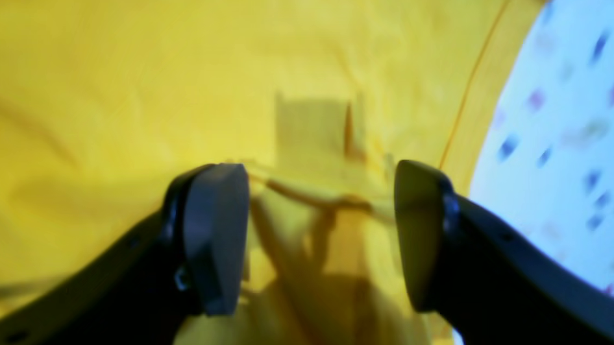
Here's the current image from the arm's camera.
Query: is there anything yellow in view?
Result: yes, wrinkled yellow fabric
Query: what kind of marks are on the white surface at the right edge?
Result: small bluish-purple specks
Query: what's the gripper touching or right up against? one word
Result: fabric
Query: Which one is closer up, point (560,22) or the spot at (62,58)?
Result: the spot at (62,58)
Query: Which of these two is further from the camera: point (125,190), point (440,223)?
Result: point (125,190)
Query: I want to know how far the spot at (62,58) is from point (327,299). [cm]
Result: about 14.2 cm
